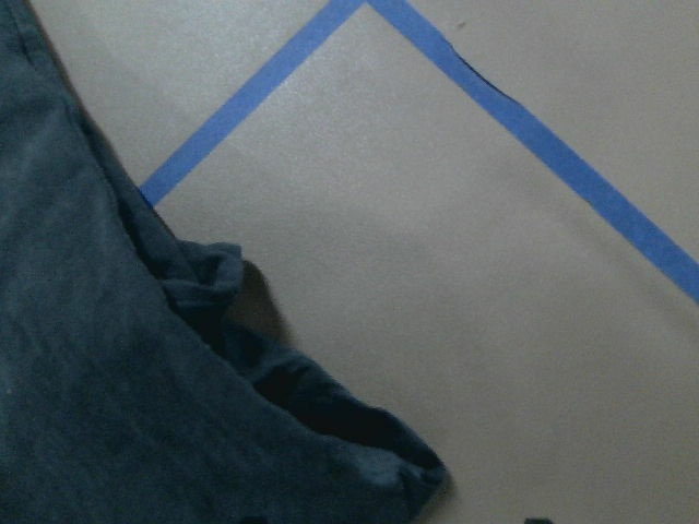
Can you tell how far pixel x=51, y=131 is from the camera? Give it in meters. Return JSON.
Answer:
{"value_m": 0.171}
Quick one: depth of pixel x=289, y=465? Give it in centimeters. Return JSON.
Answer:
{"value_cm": 15.4}
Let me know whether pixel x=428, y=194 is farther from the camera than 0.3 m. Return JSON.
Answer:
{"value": false}
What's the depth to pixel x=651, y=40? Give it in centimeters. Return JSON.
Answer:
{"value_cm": 17.1}
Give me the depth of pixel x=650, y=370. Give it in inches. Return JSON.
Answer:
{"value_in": 6.2}
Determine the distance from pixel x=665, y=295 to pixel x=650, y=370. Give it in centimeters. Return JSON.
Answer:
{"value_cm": 2.4}
